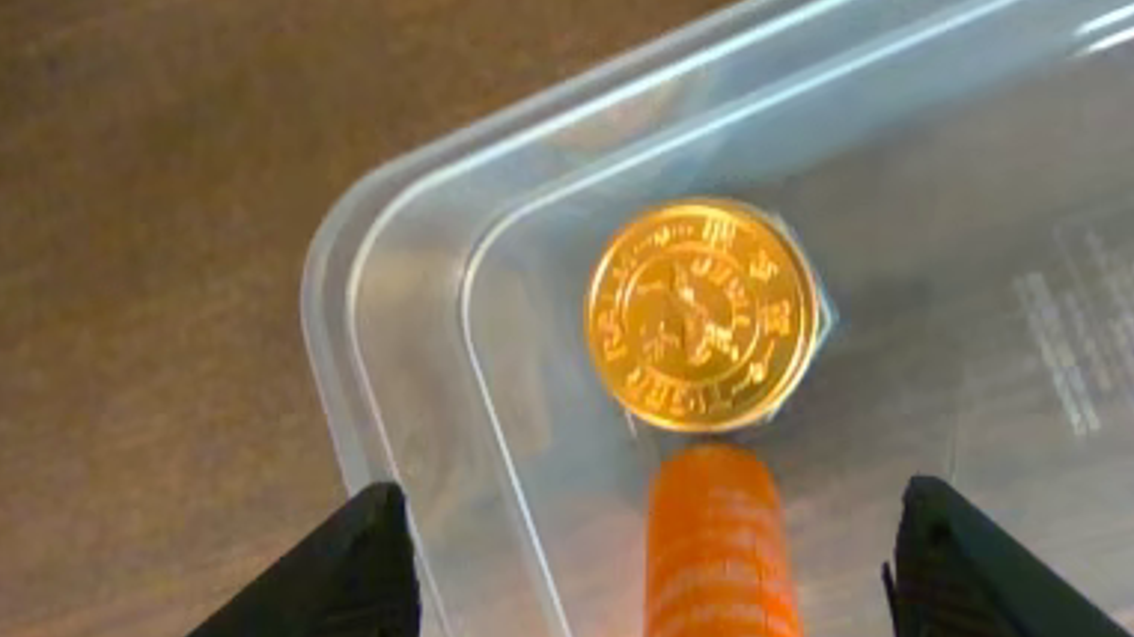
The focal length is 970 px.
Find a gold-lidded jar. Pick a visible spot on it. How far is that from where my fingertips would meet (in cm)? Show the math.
Where the fingertips would meet: at (654, 531), depth ≈ 9.5 cm
Gold-lidded jar: at (703, 317), depth ≈ 16.1 cm
Forward = object depth − fingertip depth = 16.1 − 9.5 = 6.6 cm
Right of the fingertips ≈ 0.8 cm
Down from the fingertips ≈ -1.3 cm
Straight-line distance = √(forward² + right² + down²) = √(6.6² + 0.8² + (-1.3)²) = 6.8 cm
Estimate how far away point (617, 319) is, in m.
0.164
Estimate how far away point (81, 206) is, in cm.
25.4
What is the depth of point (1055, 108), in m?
0.206
